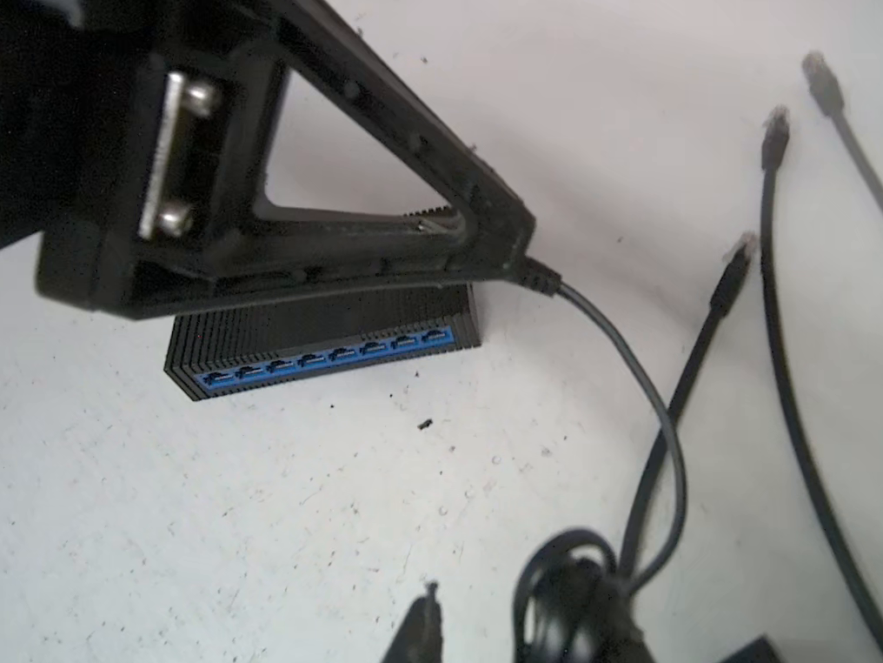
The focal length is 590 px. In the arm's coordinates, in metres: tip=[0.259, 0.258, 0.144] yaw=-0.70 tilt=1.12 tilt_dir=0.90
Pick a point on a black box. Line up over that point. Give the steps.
Black box: pixel (236, 350)
Spot straight below the gripper: (508, 623)
Offset right in the picture ≈ -0.130 m
Offset up in the picture ≈ 0.125 m
Picture right, in the arm's axes = (cos(yaw), sin(yaw)) = (cos(-0.70), sin(-0.70)) = (0.765, -0.644)
Picture up, in the arm's axes = (-sin(yaw), cos(yaw)) = (0.644, 0.765)
Move = offset right × picture right + offset up × picture up = -0.130 × (0.765, -0.644) + 0.125 × (0.644, 0.765) = (-0.019, 0.179) m
New position = tip + move = (0.259, 0.258) + (-0.019, 0.179) = (0.240, 0.437) m
Distance to move = √((-0.019)² + 0.179²) = 0.180 m
Lined up to begin with (within 0.02 m)? 0.180 ≥ 0.02, so no
